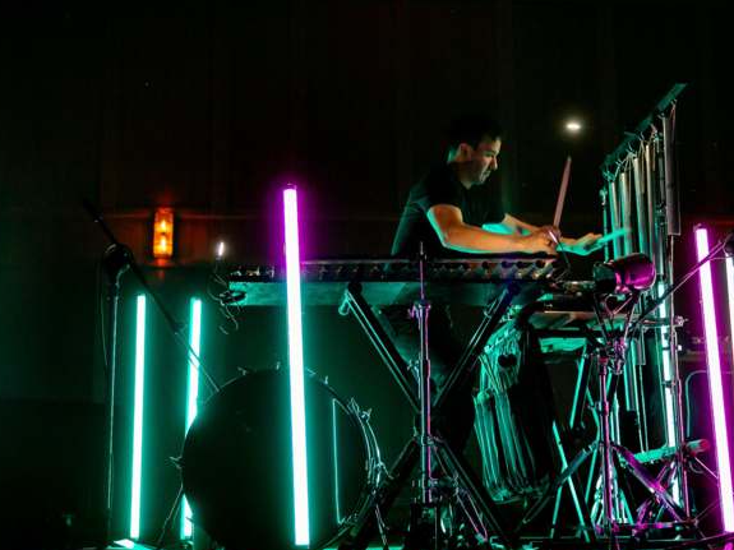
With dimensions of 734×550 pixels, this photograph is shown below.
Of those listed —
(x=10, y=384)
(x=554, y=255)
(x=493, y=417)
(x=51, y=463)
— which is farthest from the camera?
(x=10, y=384)

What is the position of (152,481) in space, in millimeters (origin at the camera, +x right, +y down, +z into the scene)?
(-1020, 985, 4988)

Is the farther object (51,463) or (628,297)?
(51,463)

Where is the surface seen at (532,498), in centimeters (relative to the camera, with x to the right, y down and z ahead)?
(75, 101, 465)

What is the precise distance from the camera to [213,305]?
17.4 feet

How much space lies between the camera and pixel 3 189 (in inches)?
315

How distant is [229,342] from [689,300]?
3393mm

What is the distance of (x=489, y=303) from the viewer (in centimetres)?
428

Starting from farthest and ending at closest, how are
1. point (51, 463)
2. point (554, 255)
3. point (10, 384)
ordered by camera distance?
point (10, 384) > point (51, 463) > point (554, 255)

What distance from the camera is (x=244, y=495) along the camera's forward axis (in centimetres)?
384

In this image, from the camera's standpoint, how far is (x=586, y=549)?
428 cm

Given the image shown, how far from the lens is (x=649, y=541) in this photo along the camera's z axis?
433 centimetres

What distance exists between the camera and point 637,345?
522 cm

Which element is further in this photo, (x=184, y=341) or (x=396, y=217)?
(x=396, y=217)

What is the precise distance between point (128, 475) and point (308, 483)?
1755mm

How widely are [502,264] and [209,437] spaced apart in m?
1.28

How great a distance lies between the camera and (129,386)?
19.2ft

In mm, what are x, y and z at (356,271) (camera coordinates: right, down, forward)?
(-39, -15, 4005)

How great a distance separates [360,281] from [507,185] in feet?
14.3

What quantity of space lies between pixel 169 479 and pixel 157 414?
0.31 m

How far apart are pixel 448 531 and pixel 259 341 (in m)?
3.55

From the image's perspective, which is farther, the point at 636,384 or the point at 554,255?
the point at 636,384

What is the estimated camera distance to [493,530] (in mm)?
4209
